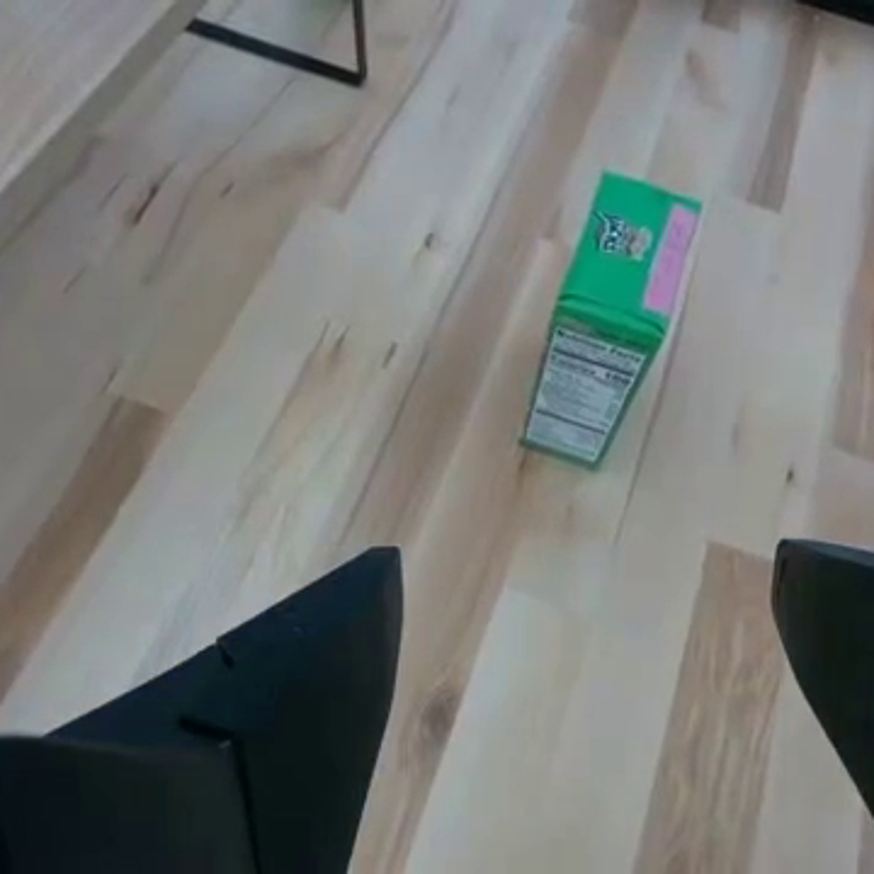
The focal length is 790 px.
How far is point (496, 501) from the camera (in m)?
0.379
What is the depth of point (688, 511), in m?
0.389
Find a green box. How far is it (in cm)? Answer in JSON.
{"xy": [622, 280], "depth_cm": 29.1}
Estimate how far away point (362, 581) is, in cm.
9.2
